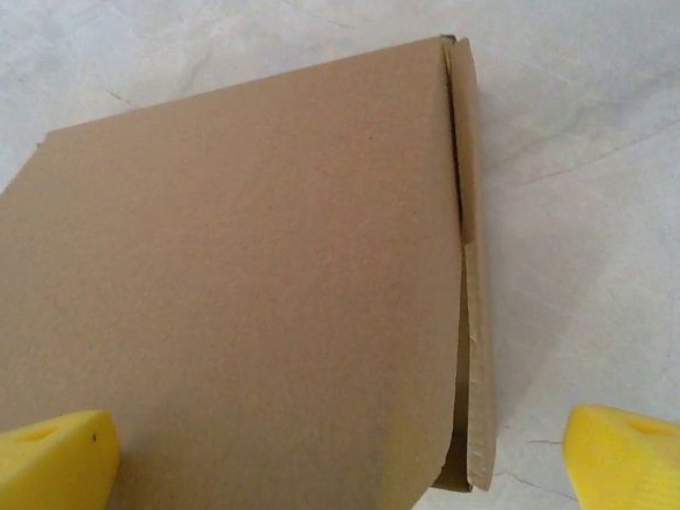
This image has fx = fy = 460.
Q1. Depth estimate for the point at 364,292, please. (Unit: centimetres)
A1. 10.4

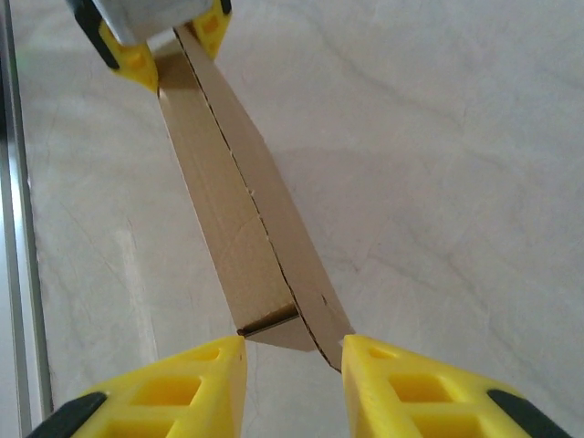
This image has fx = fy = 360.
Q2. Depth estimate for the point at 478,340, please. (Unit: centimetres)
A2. 29.3

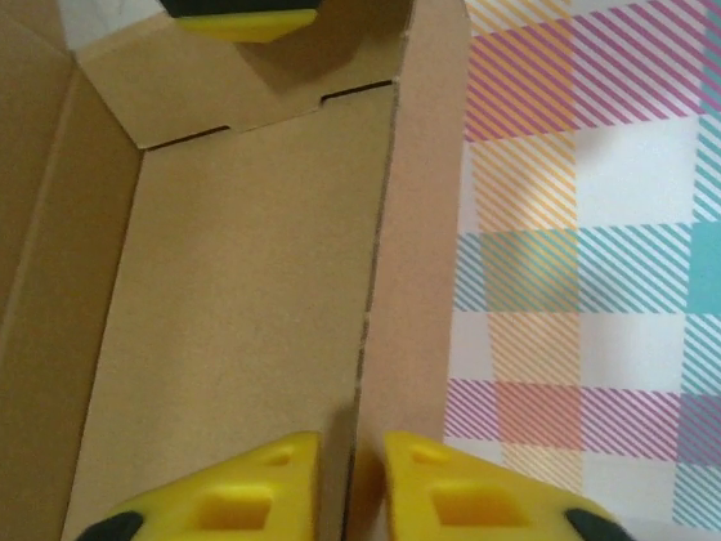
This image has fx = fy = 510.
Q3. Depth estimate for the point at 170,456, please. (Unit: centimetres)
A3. 16.0

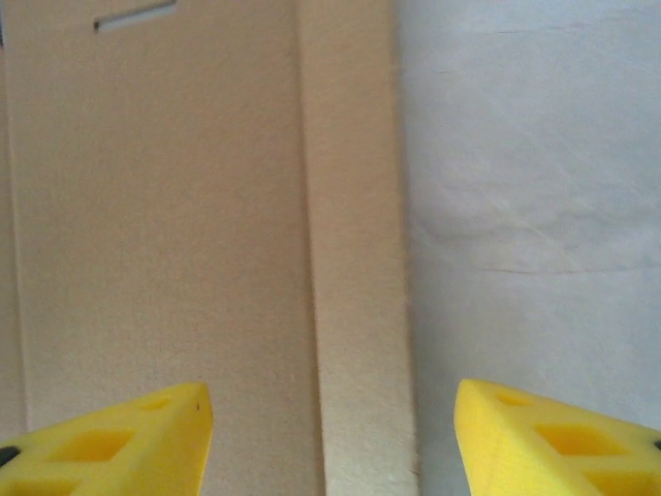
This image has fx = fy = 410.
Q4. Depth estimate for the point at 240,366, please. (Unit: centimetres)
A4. 15.3

